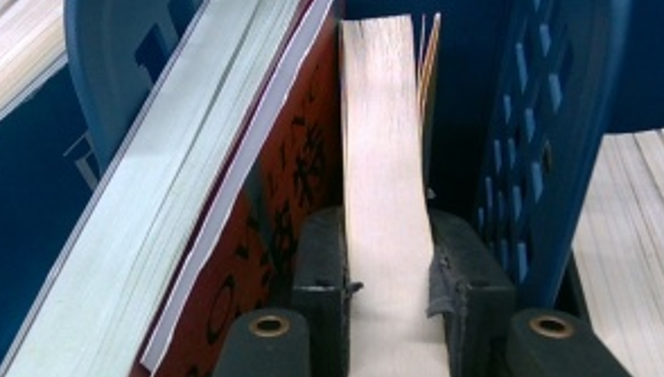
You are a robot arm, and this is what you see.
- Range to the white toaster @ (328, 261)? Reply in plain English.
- This photo doesn't show any white toaster.
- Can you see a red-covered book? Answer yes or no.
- yes
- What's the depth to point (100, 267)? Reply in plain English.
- Looks like 75mm.
